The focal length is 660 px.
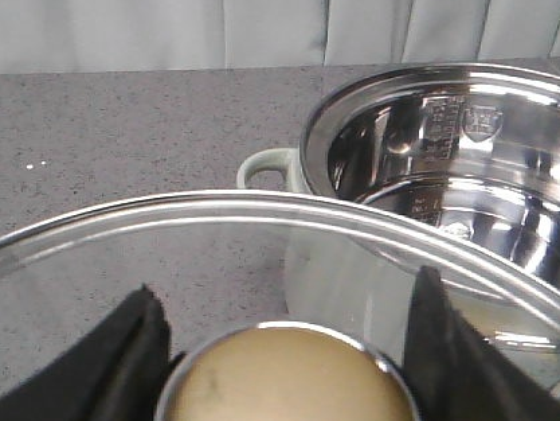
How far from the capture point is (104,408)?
0.09 meters

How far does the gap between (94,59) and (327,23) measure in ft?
0.85

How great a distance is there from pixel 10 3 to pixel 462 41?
0.50 m

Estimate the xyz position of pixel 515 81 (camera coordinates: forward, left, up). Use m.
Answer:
(0.452, -0.163, 0.089)

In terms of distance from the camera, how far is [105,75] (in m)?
0.73

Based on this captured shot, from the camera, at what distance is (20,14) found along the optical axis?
2.237ft

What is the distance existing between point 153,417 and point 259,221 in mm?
108

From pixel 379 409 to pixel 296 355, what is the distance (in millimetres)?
15

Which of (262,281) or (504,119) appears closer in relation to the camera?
(262,281)

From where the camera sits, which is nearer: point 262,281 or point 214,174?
point 262,281

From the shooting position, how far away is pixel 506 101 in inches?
17.90

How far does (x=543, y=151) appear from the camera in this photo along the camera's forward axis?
0.45 metres

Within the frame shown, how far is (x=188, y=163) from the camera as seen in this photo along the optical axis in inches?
23.62

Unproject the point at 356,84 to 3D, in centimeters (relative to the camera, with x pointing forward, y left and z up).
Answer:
(43.3, -5.1, 8.4)

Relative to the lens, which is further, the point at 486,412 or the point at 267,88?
the point at 267,88

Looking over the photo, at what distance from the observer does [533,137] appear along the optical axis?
0.45 m

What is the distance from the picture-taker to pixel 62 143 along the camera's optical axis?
620mm

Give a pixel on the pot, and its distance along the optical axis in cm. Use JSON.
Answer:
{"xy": [500, 193], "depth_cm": 46.5}

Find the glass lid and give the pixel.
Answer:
(31, 273)
